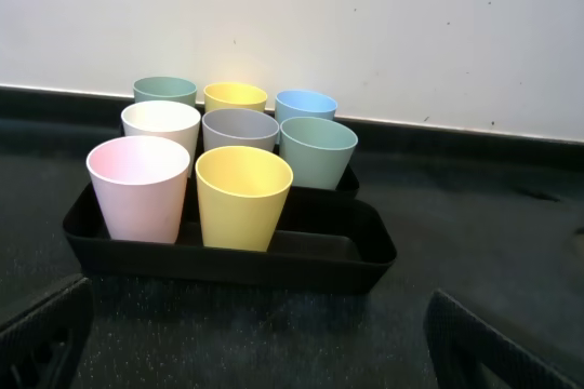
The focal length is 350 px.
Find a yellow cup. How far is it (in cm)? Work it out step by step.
Location: (242, 173)
Endpoints: (238, 249), (246, 147)
Size in the image = sqrt((246 - 238)^2 + (249 - 147)^2) = 102 px
Real size: about 8.5 cm
Distance = focal length * real size / size in the image = 350 * 8.5 / 102 = 29.2 cm
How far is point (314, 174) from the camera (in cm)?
34.4
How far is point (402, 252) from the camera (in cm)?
34.3
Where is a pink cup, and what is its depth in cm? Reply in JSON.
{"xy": [136, 163], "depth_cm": 29.7}
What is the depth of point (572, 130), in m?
0.506
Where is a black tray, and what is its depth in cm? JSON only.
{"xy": [333, 242], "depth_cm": 34.5}
